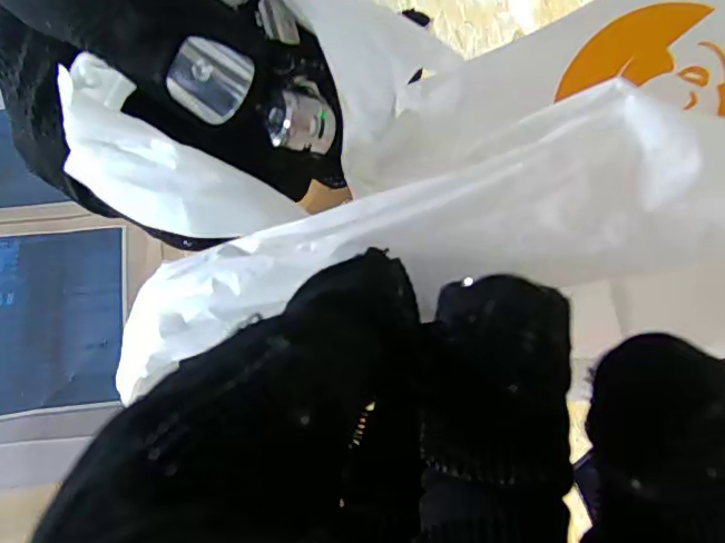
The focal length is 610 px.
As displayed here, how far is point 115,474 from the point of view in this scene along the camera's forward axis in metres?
0.062

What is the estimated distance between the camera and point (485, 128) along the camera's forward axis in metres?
0.138

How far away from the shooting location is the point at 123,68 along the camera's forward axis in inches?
4.80

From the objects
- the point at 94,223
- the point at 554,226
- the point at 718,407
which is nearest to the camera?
the point at 718,407

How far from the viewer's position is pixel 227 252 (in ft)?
0.414

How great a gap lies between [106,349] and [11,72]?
18.48 inches

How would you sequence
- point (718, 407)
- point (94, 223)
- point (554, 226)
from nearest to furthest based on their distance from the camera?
point (718, 407) < point (554, 226) < point (94, 223)

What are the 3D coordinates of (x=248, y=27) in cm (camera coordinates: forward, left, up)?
(12.5, 2.3, 4.8)

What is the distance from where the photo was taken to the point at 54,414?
51.4 centimetres

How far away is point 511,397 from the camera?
10.4cm

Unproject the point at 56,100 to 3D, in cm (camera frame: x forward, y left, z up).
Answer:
(14.5, 7.3, 4.0)

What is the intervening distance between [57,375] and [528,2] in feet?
1.607

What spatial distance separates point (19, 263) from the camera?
25.17 inches

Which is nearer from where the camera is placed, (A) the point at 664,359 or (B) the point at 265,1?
(A) the point at 664,359

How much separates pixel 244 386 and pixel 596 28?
0.397 feet

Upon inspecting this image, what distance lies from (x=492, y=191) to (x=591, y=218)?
0.069 ft

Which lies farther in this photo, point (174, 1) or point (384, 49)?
point (384, 49)

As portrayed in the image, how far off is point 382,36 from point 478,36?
382mm

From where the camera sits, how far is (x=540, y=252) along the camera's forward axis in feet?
0.417

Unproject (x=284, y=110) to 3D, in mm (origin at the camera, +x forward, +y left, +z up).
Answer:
(128, 16, 33)

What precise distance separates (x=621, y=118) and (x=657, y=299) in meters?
0.039

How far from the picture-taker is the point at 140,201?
0.139 meters

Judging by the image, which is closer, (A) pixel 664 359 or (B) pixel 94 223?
(A) pixel 664 359
